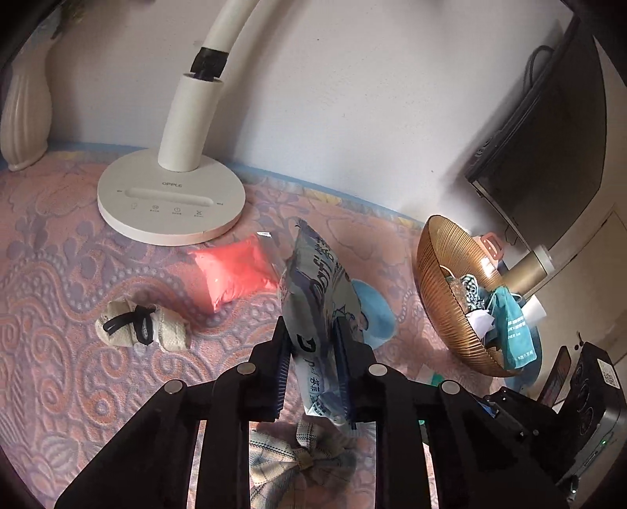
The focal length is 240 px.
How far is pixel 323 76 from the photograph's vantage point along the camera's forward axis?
0.759 ft

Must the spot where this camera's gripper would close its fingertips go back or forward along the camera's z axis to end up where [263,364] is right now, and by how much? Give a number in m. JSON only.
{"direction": "back", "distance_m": 0.048}

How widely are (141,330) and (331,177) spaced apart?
337mm

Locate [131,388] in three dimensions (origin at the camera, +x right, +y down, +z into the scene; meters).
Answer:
(-0.107, 0.077, 0.099)

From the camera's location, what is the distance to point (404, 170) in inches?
14.93

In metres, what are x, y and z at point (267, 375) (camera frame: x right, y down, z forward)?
(-0.015, 0.040, 0.077)

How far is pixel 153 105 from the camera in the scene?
20.1 centimetres

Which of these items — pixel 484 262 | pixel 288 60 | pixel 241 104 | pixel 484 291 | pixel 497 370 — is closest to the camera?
pixel 497 370

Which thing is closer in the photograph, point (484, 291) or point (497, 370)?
point (497, 370)

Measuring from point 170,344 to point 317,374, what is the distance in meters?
0.085

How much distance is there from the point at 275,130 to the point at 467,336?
12.97 inches

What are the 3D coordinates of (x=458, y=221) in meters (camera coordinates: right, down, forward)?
(0.386, -0.104, 0.539)

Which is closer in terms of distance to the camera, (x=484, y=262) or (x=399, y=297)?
(x=399, y=297)

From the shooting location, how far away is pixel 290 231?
249 mm

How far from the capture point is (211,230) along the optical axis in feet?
0.596

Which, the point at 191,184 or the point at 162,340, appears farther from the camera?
the point at 191,184

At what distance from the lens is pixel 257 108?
250 millimetres

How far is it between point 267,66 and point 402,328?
336mm

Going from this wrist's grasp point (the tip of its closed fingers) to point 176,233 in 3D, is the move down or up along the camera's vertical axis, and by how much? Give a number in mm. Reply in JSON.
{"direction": "up", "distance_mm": 56}

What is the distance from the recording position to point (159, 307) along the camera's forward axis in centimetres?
12.6

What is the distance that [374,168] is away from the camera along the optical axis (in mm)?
367

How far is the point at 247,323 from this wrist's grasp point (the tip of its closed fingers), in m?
0.060

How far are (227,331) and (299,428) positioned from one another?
8.2cm

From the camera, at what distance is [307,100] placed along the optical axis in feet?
0.841

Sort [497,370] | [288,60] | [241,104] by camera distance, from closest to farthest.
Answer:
[497,370] < [288,60] < [241,104]

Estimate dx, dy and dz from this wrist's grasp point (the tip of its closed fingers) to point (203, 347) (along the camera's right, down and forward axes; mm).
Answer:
(-70, 22, 11)

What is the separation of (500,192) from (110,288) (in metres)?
0.529
